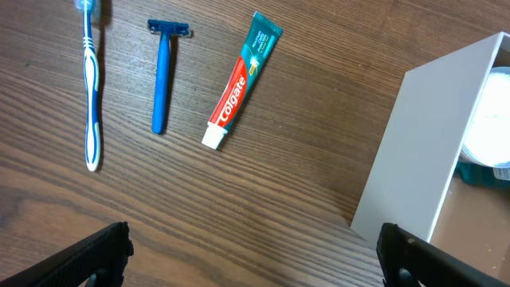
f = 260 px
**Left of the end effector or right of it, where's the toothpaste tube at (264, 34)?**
right

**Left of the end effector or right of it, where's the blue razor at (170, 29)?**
left

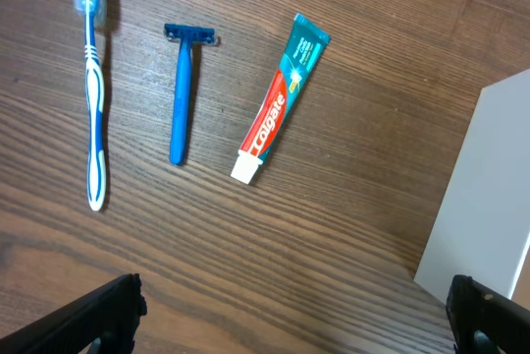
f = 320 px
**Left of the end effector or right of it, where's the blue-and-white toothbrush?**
left

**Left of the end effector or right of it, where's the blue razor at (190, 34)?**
left

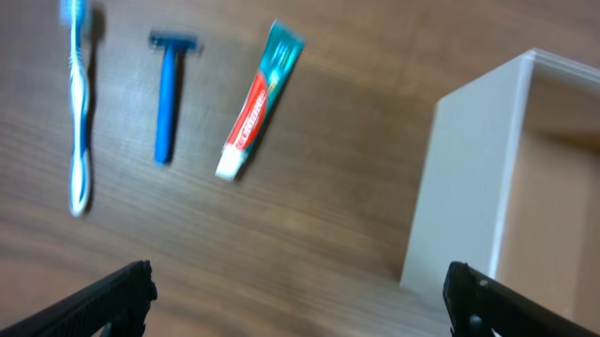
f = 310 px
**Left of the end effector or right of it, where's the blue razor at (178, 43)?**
left

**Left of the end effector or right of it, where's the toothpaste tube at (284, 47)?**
left

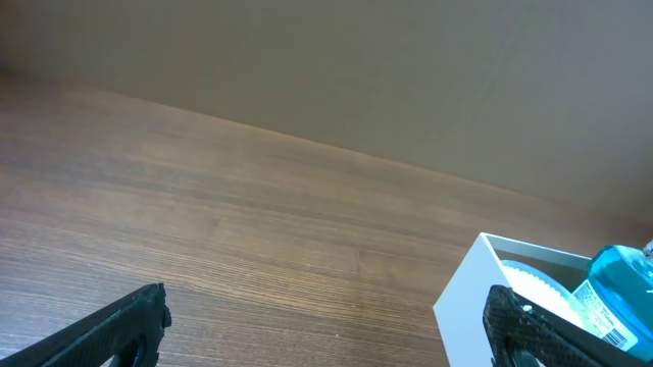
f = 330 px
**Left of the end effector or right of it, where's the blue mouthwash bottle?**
right

